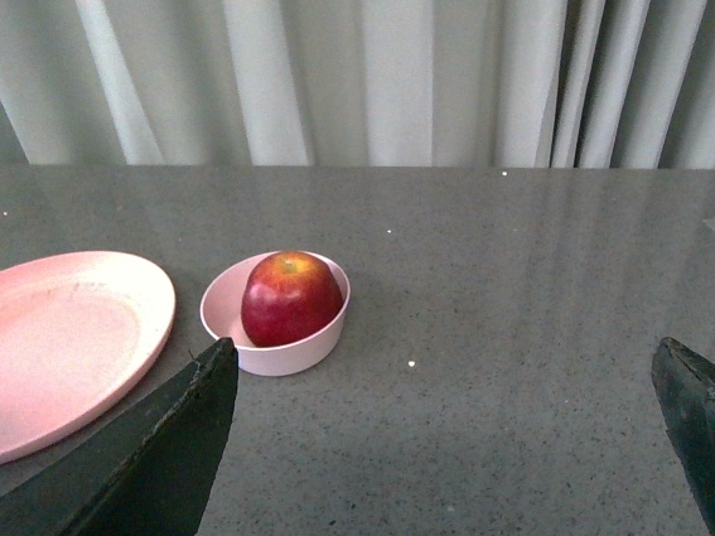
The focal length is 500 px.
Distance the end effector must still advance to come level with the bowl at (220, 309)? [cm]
Around 25.5 cm forward.
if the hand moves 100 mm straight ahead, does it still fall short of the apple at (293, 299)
yes
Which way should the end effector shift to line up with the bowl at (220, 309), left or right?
My answer: left.
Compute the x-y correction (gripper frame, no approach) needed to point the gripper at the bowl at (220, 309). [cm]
Move the gripper 16.2 cm left and 18.9 cm down.
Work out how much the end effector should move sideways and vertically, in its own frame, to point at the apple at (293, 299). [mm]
Go 92 mm left and 159 mm down.
